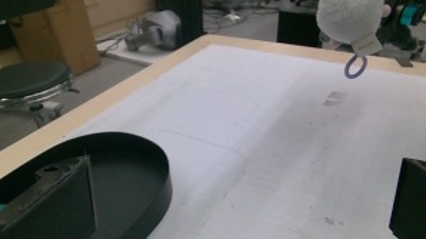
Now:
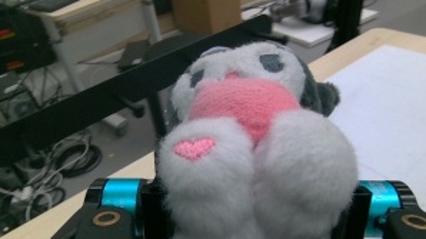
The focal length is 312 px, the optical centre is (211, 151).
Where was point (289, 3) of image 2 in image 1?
[142, 32]
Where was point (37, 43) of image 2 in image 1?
out of view
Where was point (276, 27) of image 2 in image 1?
[134, 56]
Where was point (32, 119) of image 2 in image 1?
out of view
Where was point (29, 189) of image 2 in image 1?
out of view
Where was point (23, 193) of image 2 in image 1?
out of view
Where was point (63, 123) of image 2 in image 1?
out of view
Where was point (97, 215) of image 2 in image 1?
on the gripper
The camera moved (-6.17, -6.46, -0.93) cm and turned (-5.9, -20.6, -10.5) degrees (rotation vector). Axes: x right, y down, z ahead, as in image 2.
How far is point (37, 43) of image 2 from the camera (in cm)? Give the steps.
Same point in image 1: out of view, so can't triangulate
Depth ≈ 232.7 cm
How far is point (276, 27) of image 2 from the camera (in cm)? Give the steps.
Same point in image 1: (134, 56)
Lens distortion: small
With the camera's turn undone = (134, 56) rotated by (5.9, 20.6, 10.5) degrees = (269, 19)
Parallax in y = 19 - 27 = -8 px, too small to triangulate
Depth ≈ 237.8 cm
